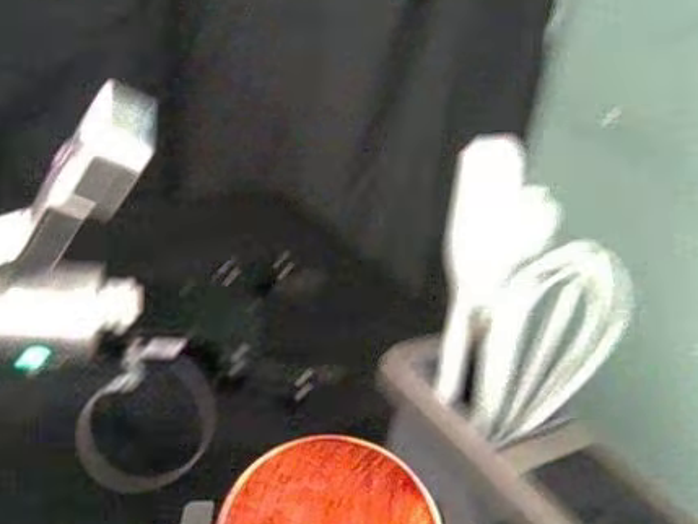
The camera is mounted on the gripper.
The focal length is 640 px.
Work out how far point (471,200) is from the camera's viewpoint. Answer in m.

roughly 0.290 meters

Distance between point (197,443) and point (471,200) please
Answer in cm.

roughly 28.2 centimeters

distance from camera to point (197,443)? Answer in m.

roughly 0.455 meters

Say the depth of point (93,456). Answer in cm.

roughly 42.6 centimeters

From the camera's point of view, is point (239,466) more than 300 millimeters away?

yes

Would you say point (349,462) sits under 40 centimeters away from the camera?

yes

